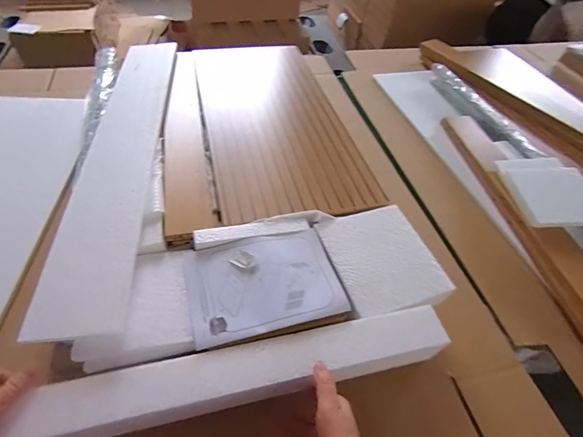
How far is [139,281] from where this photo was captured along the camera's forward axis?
486 mm

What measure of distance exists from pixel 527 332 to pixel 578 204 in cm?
30.4

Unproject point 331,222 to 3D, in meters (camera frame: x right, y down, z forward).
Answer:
(0.067, 0.007, 0.591)

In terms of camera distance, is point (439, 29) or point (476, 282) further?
point (439, 29)

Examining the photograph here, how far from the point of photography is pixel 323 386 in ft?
1.326

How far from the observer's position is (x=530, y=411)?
53.8cm

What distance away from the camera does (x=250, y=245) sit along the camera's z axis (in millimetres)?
541

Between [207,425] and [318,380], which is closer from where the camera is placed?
[318,380]

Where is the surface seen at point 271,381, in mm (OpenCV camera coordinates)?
(-26, 202, 422)

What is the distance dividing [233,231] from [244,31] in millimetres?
1985

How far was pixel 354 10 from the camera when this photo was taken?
2444 mm

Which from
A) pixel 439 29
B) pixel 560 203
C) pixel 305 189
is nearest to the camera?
pixel 305 189

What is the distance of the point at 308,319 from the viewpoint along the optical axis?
47.0 centimetres

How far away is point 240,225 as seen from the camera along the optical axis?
1.847 ft

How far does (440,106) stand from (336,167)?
0.536 meters

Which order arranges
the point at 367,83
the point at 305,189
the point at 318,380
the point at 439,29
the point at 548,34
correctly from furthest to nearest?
the point at 439,29 → the point at 548,34 → the point at 367,83 → the point at 305,189 → the point at 318,380

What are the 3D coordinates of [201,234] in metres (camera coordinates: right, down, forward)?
(-0.145, 0.026, 0.536)

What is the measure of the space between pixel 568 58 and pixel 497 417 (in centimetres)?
139.8

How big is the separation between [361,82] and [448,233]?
24.35 inches

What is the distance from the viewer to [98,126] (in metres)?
0.709

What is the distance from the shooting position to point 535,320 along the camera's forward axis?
62.9 cm

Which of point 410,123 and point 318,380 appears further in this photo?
point 410,123

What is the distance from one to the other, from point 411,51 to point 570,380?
111.7 cm
